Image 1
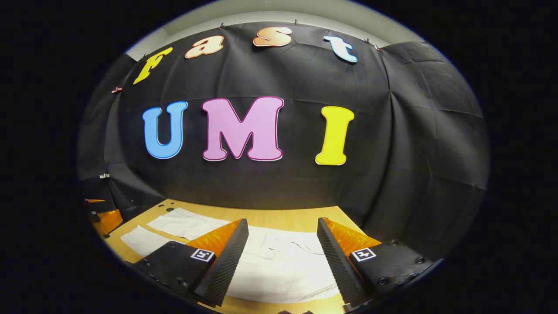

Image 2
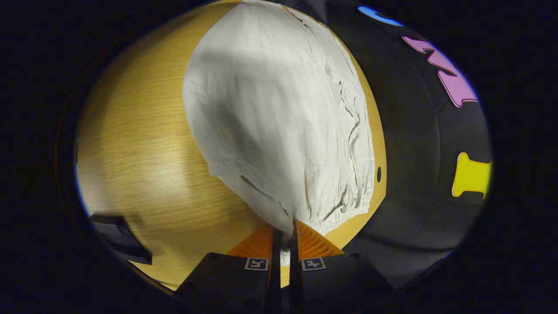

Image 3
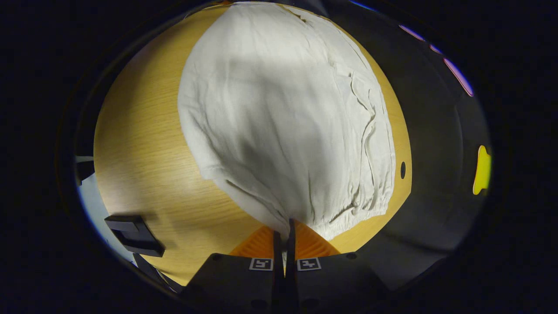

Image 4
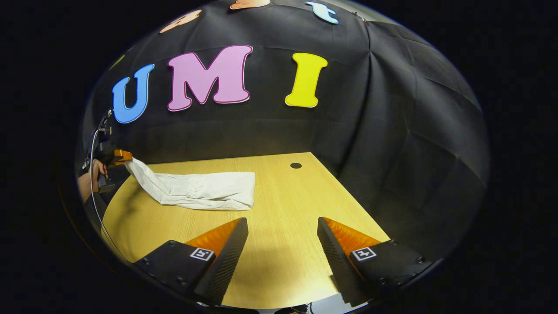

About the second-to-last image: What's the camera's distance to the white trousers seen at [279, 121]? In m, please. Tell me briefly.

It's roughly 0.137 m from the lens.

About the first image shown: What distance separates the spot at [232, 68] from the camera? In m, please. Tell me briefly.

Looks like 0.454 m.

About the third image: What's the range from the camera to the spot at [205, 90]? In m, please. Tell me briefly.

Somewhere near 0.107 m.

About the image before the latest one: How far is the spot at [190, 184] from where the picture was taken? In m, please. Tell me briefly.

0.107 m.

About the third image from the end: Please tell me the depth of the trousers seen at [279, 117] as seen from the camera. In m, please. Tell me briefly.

Maybe 0.135 m.

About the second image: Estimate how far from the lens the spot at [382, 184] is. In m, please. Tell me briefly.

About 0.416 m.

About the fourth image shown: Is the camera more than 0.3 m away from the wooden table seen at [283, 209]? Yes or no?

yes

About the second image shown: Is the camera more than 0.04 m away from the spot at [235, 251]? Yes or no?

yes

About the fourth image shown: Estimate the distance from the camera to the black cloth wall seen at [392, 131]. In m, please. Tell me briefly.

The depth is 0.511 m.

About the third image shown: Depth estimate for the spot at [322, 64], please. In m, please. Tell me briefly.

That's 0.171 m.

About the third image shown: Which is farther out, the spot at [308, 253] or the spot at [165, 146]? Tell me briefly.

It would be the spot at [165, 146].

